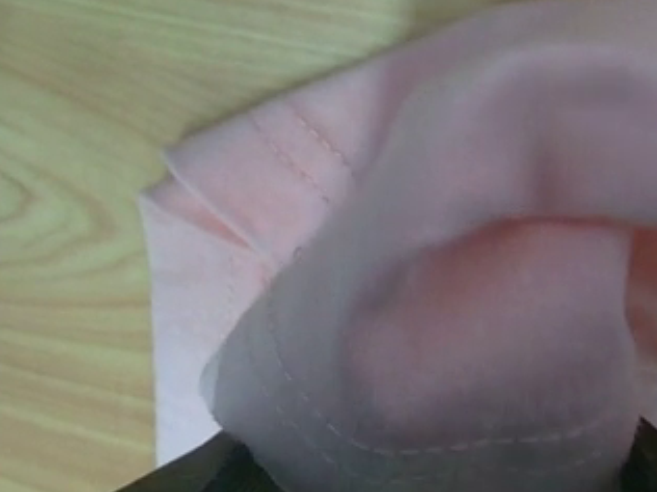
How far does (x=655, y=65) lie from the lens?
109mm

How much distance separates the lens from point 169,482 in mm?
99

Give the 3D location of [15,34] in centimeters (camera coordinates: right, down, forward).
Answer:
(-5.7, -3.9, 16.2)

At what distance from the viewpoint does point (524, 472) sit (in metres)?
0.11

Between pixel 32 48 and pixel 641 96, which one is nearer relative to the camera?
pixel 641 96

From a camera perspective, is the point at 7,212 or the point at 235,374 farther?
the point at 7,212

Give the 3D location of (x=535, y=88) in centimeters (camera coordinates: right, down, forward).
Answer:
(2.9, -2.2, 11.1)

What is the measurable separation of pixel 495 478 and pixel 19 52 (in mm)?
119

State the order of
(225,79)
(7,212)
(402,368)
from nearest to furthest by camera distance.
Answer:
1. (402,368)
2. (225,79)
3. (7,212)

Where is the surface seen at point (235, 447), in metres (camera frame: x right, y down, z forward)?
(-0.012, 0.028, 0.112)

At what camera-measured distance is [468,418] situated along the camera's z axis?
4.14 inches

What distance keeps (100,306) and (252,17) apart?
7.0cm

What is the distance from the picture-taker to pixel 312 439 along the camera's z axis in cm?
11.0

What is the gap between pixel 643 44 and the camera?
112 millimetres

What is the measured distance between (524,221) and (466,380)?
0.077 ft

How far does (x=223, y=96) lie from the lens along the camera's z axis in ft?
0.50

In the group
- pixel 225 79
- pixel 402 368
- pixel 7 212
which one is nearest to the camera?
pixel 402 368

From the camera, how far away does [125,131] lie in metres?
0.16

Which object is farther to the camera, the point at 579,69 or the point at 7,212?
the point at 7,212

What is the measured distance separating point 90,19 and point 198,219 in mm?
40

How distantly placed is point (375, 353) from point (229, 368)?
0.02 metres

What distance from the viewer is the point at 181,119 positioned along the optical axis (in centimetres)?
15.7

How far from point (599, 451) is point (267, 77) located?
0.09 metres
